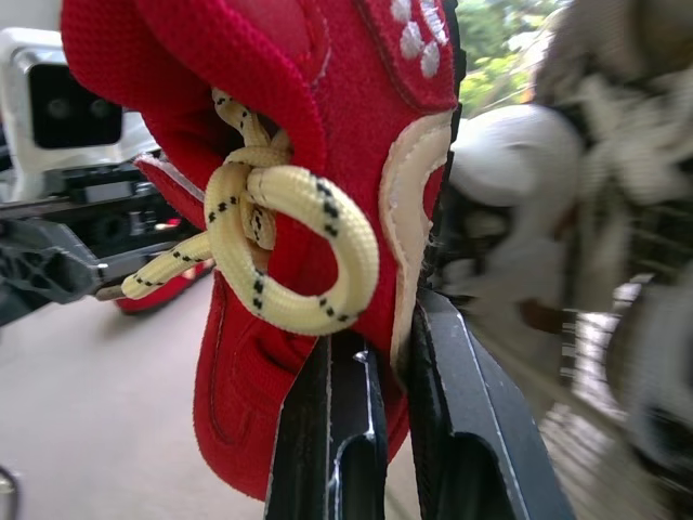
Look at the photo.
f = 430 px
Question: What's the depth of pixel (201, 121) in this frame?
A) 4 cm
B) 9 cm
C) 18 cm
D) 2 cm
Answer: B

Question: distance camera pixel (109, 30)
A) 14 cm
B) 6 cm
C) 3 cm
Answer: B

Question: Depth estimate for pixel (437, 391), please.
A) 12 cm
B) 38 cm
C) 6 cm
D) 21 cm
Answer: C

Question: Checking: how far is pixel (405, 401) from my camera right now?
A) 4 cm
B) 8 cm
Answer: B

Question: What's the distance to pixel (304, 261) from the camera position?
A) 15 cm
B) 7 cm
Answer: B

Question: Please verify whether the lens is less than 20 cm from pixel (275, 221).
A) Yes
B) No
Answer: A

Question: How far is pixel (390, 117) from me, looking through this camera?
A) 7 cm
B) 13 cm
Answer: A

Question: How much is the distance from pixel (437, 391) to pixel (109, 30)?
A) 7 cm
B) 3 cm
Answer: A

